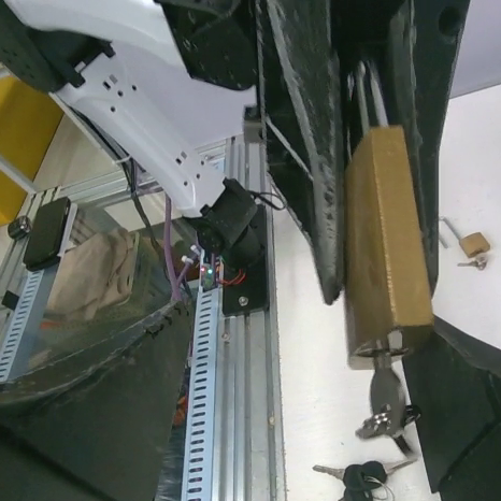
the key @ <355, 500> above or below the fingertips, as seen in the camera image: below
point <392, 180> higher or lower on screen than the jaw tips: higher
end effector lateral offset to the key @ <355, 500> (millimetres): right by 59
